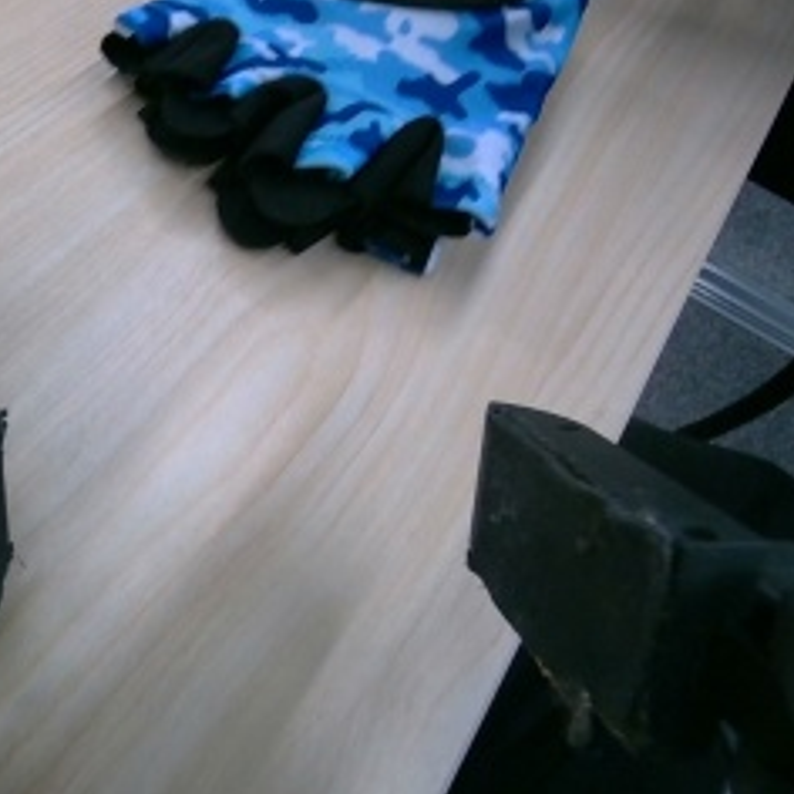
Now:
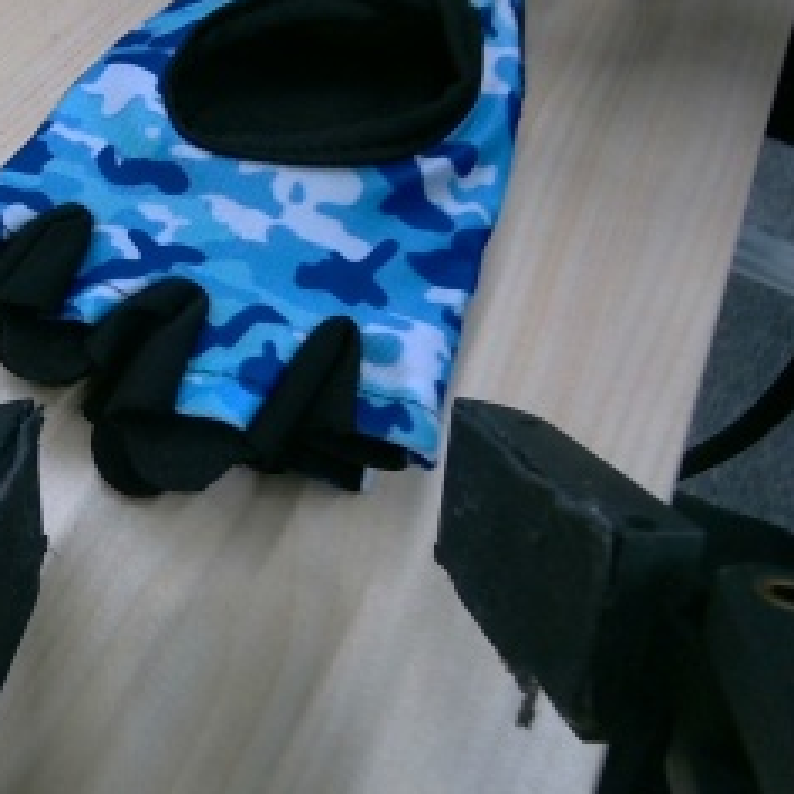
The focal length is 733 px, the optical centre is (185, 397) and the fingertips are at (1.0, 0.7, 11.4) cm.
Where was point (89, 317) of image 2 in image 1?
[235, 92]
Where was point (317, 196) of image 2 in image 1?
[421, 31]
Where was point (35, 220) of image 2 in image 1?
[195, 26]
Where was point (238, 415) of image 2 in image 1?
[347, 165]
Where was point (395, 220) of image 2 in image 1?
[480, 56]
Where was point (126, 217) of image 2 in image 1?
[265, 35]
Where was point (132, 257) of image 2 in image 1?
[270, 58]
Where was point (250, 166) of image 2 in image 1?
[369, 6]
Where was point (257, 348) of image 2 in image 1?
[365, 124]
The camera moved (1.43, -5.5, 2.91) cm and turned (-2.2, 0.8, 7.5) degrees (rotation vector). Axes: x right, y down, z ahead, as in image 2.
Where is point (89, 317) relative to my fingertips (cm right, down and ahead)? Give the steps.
Match in image 1: (235, 92)
Lens distortion: small
Without the rotation = (235, 92) rotated by (2.2, -0.8, -7.5) degrees = (183, 55)
Parallax in y = 55 - 317 = -262 px
Pixels from centre = 55 - 397 = -342 px
Depth = (focal length * move down - pixels from centre * move ahead) / parallax = (733 * (-5.5) - (-342) * 2.91) / (-262) = (-4031.5 - (-995.22)) / (-262) = -3036.28 / (-262) = 11.6 cm
Right of the camera = (x - centre x) * depth / focal length = (89 - 185) * 11.6 / 733 = -1.5 cm
Down from the camera = (y - centre y) * depth / focal length = (317 - 397) * 11.6 / 733 = -1.3 cm
Offset = (right, down, depth) - fingertips = (-1.5, -1.3, 11.6) - (1.0, 0.7, 11.4) = (-2.5, -2.0, 0.2) cm
If I closed now, would that point be between the fingertips? no
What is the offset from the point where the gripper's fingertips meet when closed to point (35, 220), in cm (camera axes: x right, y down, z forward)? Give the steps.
Match in image 1: (195, 26)
Lens distortion: small
Without the rotation = (195, 26) rotated by (2.2, -0.8, -7.5) degrees = (134, -8)
Parallax in y = -8 - 220 = -228 px
Pixels from centre = -8 - 397 = -405 px
Depth = (focal length * move down - pixels from centre * move ahead) / parallax = (733 * (-5.5) - (-405) * 2.91) / (-228) = (-4031.5 - (-1178.55)) / (-228) = -2852.95 / (-228) = 12.5 cm
Right of the camera = (x - centre x) * depth / focal length = (35 - 185) * 12.5 / 733 = -2.6 cm
Down from the camera = (y - centre y) * depth / focal length = (220 - 397) * 12.5 / 733 = -3.0 cm
Offset = (right, down, depth) - fingertips = (-2.6, -3.0, 12.5) - (1.0, 0.7, 11.4) = (-3.6, -3.7, 1.1) cm
If I closed now, would that point be between the fingertips? no
